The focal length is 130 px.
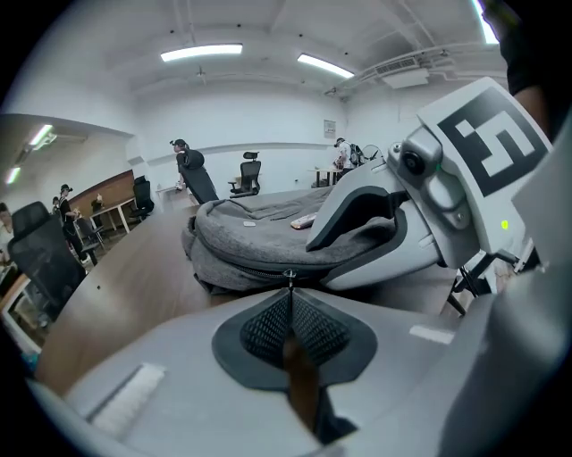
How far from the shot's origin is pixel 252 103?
243.6 cm

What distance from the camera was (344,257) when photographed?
0.119 meters

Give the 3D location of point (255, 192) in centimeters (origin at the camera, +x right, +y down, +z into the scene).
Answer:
(-69.8, -67.7, 273.1)

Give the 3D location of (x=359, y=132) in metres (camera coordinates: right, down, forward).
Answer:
(2.076, -2.700, 3.223)

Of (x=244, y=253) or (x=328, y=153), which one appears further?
(x=328, y=153)

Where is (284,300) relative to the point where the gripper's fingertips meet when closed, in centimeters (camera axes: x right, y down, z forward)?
(-1.1, 0.5, -1.5)

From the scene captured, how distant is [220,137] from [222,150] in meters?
0.288

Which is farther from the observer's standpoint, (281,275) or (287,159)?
(287,159)

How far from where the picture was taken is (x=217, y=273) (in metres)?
0.137

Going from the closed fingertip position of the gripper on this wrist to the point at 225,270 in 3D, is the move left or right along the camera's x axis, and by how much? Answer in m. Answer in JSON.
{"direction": "left", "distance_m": 0.077}

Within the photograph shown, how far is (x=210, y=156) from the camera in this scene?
264.7 cm

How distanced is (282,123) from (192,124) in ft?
6.915

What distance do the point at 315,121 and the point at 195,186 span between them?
3.758m

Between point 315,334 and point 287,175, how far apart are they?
12.435 feet

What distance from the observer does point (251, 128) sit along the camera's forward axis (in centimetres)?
270.9

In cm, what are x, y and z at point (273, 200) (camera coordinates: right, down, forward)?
(-6.3, -10.5, 57.1)

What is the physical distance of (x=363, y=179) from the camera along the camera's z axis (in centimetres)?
10.3

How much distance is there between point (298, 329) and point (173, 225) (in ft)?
1.665

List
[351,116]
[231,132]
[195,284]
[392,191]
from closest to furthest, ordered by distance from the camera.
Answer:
[392,191] → [195,284] → [231,132] → [351,116]

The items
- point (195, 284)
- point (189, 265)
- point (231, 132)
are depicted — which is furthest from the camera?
point (231, 132)

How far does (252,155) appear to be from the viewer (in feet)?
7.529

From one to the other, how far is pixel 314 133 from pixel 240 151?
6.755 feet

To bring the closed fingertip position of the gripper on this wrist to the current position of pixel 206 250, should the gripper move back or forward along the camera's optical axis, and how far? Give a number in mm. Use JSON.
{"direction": "forward", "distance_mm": 33}

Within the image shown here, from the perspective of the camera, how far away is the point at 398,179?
8.4 cm

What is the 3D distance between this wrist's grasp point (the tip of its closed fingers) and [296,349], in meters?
0.079

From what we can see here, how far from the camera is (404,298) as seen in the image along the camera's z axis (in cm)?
13.7

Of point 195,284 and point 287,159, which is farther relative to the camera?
point 287,159
